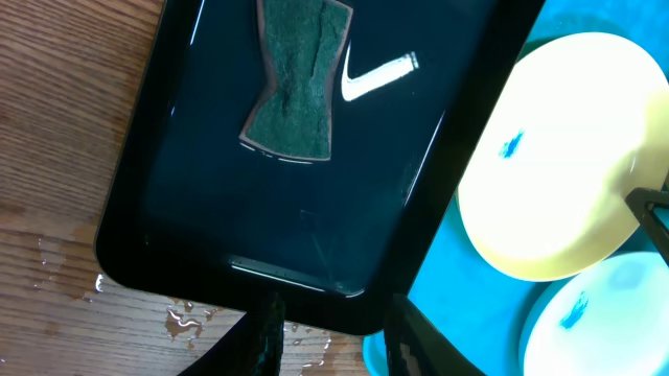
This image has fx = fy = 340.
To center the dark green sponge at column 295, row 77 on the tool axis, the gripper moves 2.2 centimetres to the left and 4.5 centimetres up.
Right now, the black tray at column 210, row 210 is 15.3 centimetres from the gripper tips.
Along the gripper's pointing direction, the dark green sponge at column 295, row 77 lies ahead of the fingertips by 12.7 centimetres.
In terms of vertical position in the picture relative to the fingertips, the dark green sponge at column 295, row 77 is further up.
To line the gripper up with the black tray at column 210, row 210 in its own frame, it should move 8.2 centimetres to the left and 3.9 centimetres down.
